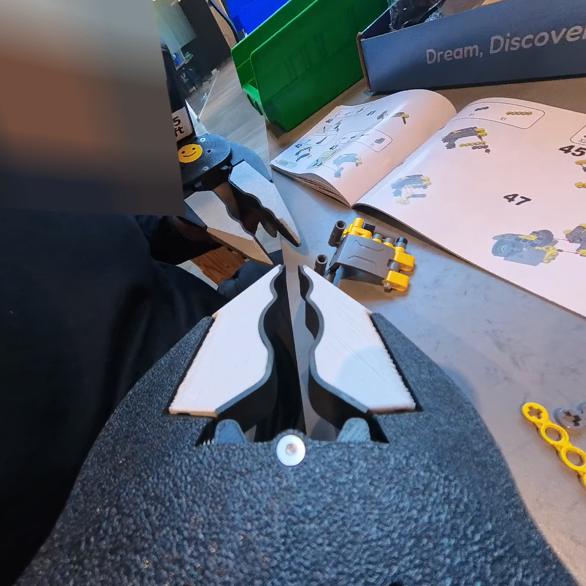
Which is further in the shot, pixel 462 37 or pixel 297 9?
pixel 297 9

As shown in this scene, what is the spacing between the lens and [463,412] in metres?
0.063

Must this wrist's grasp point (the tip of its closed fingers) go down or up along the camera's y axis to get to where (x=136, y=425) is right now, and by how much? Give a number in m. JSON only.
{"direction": "down", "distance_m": 0.046}

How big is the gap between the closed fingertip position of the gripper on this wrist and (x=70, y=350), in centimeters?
15.5

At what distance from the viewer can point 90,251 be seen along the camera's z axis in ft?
0.644

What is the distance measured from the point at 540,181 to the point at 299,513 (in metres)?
0.213

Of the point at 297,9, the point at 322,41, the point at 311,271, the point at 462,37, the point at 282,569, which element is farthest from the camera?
the point at 297,9

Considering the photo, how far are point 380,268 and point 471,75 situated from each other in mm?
229

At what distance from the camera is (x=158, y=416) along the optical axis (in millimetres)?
62

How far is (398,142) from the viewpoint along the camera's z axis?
22.1 cm

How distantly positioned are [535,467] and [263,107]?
44.2 cm

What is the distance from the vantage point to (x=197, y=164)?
229 millimetres

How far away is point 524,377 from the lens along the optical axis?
110 millimetres

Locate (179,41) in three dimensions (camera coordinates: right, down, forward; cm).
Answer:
(-205.8, -453.9, 444.0)

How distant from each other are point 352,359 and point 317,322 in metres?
0.026

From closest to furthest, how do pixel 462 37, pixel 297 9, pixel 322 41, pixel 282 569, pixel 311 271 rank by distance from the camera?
pixel 282 569
pixel 311 271
pixel 462 37
pixel 322 41
pixel 297 9

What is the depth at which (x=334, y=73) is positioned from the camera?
347 mm

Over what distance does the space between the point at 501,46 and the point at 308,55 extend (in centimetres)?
22.4

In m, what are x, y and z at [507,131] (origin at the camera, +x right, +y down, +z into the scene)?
(0.151, -0.114, 0.173)

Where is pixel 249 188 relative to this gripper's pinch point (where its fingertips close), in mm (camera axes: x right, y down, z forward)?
(-38, -77, 62)

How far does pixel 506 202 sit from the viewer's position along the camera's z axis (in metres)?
0.153

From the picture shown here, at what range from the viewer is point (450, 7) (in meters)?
0.234

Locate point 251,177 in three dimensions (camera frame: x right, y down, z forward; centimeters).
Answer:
(-3.7, -10.3, 22.0)

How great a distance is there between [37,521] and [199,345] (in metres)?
0.161

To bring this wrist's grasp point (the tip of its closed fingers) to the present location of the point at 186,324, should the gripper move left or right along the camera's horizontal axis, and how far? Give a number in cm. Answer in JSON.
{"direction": "left", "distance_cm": 10.4}

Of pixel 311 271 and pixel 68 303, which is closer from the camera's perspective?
pixel 311 271

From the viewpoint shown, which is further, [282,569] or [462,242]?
[462,242]
